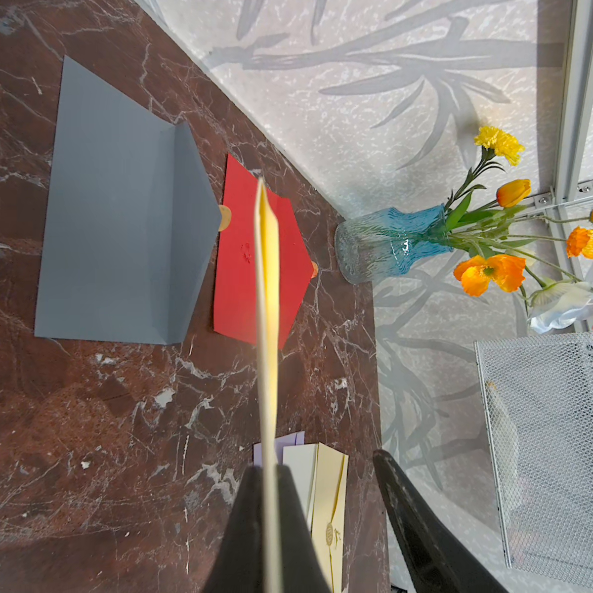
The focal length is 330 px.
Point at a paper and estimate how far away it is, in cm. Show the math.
Pixel: (133, 213)
Opposite edges: (119, 341), (145, 109)
Apparent size = sqrt((145 - 119)^2 + (341 - 109)^2) = 233 px
Actual size ≈ 21.9 cm
Depth = focal length * actual size / apparent size = 330 * 21.9 / 233 = 31.0 cm
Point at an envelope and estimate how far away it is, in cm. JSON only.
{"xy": [317, 464], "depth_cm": 49.2}
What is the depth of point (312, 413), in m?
0.51
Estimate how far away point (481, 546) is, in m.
0.64
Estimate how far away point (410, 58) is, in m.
0.45
